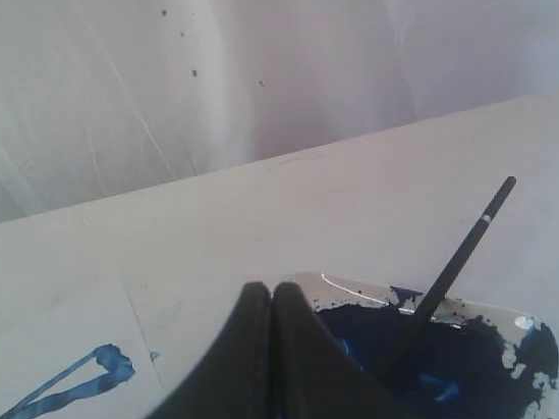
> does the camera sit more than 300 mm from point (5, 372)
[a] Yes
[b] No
a
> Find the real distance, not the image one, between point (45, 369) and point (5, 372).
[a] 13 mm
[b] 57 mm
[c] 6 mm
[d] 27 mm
b
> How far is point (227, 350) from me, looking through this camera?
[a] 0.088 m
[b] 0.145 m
a
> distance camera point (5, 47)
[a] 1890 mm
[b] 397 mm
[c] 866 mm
c
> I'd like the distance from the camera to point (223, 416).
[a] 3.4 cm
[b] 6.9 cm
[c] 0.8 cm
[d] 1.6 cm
b
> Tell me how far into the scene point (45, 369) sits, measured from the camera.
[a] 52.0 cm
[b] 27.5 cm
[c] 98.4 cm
a
